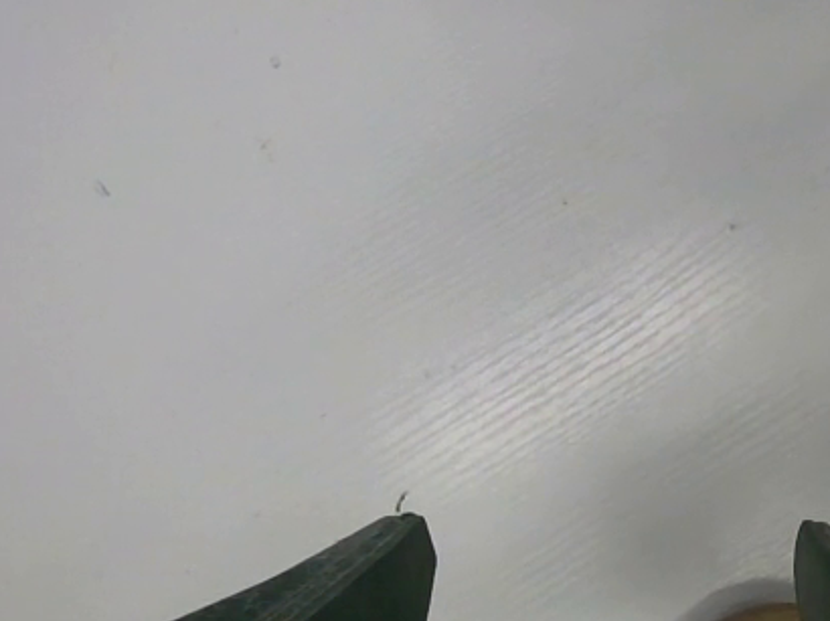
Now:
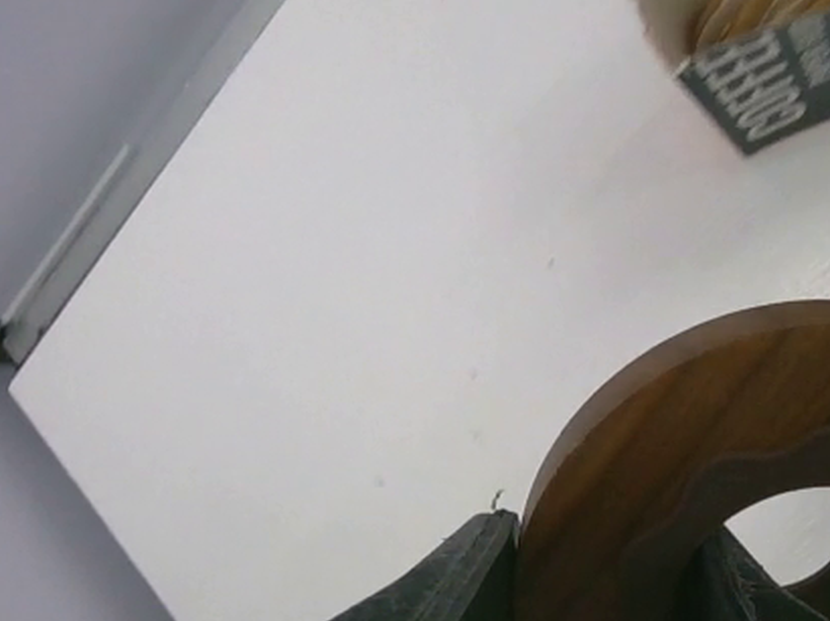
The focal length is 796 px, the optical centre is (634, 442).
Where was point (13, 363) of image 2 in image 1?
out of view
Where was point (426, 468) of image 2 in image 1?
[180, 181]
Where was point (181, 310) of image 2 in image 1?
out of view
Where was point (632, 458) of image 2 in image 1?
moved
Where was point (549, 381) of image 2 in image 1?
[380, 90]
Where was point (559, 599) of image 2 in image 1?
moved
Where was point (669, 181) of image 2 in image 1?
out of view
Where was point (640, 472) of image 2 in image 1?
moved
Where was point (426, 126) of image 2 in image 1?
out of view
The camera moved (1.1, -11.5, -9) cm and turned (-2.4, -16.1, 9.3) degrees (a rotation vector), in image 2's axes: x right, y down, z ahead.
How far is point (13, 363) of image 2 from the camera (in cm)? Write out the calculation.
Same point in image 1: out of view, so can't triangulate
Depth: about 58.8 cm
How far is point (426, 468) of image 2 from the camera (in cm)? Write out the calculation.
Same point in image 1: (180, 181)
Lens distortion: small
With the camera's turn undone = (180, 181) rotated by (2.4, 16.1, -9.3) degrees = (404, 228)
Parallax in y = 228 - 468 = -240 px
Pixels from centre = 228 - 442 = -214 px
Depth = (focal length * move down - pixels from centre * move ahead) / parallax = (796 * (-11.5) - (-214) * (-9)) / (-240) = (-9154 - 1926) / (-240) = -11080 / (-240) = 46.2 cm
